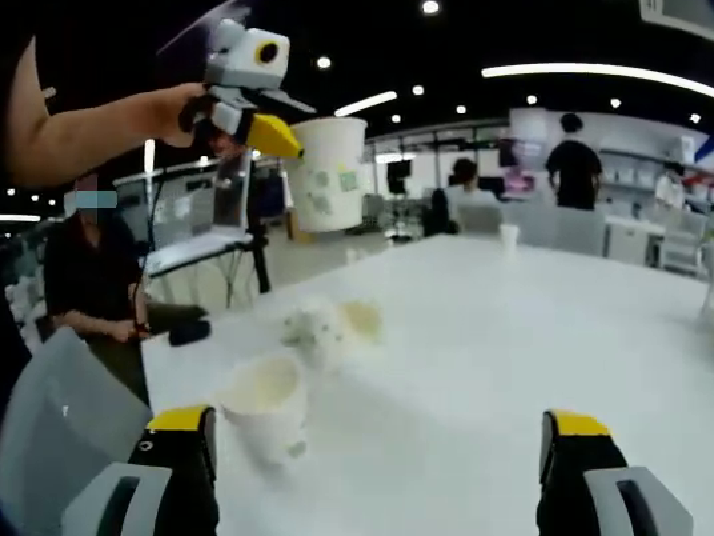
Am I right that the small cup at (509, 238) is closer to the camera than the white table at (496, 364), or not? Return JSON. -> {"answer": false}
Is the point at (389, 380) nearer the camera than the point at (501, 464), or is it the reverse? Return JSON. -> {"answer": "point at (501, 464)"}
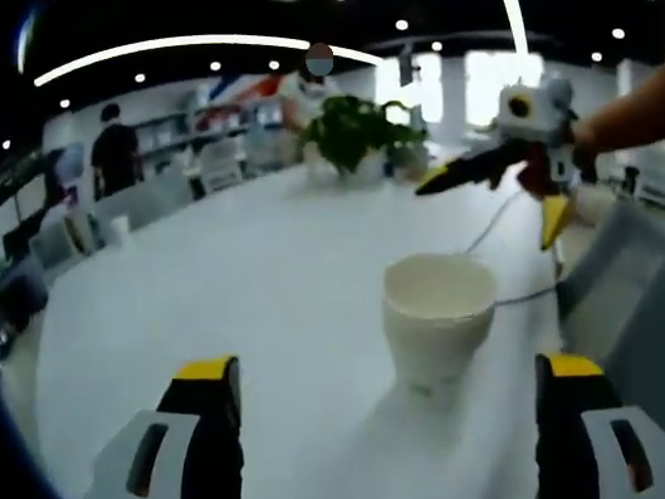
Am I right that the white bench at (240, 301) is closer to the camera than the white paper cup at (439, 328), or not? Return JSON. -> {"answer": false}
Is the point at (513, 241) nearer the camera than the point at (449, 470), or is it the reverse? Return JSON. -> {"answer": "point at (449, 470)"}
